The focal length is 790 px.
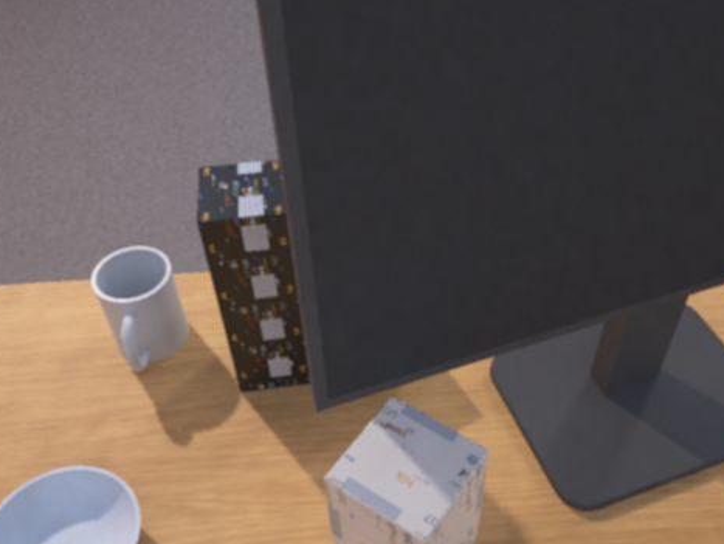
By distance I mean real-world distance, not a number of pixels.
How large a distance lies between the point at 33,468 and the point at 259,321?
0.752 feet

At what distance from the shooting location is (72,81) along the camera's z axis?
235.9cm

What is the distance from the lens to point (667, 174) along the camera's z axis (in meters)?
0.49

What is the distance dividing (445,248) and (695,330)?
1.253ft

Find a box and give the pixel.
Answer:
(405, 526)

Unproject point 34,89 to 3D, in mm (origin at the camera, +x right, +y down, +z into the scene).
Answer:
(-944, -528, 2336)

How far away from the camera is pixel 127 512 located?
2.035 feet

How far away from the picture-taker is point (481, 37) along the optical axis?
37.5 cm

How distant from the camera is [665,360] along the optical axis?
711 mm

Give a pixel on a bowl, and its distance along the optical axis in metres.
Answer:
(58, 541), 0.622 metres

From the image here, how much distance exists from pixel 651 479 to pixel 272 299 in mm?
340

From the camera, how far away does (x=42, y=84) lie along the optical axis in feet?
7.72

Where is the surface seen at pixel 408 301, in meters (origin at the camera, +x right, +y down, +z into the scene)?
(0.029, 0.018, 0.491)

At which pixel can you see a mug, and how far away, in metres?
(144,313), 0.702 metres

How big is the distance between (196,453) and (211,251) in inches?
7.55

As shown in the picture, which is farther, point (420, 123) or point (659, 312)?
point (659, 312)

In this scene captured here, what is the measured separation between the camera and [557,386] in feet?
2.28

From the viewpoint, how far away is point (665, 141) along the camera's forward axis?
18.45 inches
